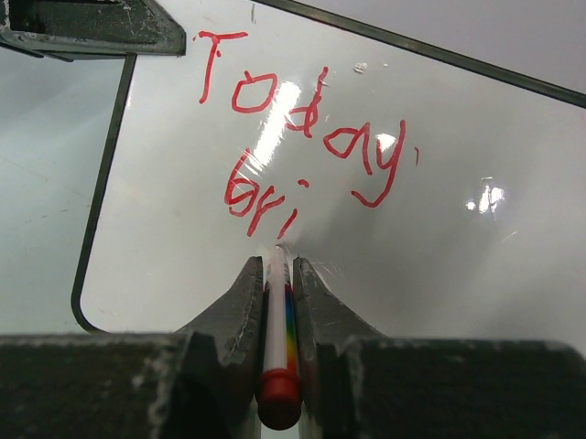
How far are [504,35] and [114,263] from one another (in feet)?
0.755

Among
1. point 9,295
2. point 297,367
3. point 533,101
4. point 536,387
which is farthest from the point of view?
point 9,295

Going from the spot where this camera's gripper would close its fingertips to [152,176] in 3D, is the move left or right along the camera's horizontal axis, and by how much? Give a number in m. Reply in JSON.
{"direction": "left", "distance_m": 0.071}

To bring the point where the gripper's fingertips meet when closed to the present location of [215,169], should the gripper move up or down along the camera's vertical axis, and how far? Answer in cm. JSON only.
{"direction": "up", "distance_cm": 4.4}

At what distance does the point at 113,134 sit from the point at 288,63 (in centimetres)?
10.2

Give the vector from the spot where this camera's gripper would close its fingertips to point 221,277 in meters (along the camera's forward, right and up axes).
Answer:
(0.065, -0.034, -0.014)

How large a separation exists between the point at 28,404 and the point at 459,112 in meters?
0.197

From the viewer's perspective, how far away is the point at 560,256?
190 mm

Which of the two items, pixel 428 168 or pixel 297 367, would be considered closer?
pixel 297 367

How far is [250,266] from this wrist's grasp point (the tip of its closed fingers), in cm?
2.1

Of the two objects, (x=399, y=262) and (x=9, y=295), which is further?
(x=9, y=295)

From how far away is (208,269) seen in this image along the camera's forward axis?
21.4cm

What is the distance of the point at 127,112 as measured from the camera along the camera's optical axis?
0.207 meters

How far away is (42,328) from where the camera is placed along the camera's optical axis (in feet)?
0.821

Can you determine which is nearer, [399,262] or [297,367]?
[297,367]

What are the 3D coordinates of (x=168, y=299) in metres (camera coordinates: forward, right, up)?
(0.220, -0.071, -0.045)

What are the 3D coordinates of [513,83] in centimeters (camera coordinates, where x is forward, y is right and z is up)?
(18.5, 10.2, 6.3)

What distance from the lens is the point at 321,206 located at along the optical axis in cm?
20.1

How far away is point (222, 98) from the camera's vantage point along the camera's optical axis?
0.654 feet

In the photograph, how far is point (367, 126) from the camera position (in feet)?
0.634

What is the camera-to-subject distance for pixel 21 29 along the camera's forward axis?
180 mm

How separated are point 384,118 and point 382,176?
2.8 cm

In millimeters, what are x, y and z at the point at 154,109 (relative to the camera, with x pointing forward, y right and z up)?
(204, -73, 58)

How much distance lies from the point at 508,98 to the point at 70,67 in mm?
420

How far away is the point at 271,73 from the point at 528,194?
137 millimetres

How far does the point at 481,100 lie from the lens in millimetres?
186

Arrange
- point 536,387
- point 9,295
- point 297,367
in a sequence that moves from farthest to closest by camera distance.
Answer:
point 9,295, point 297,367, point 536,387
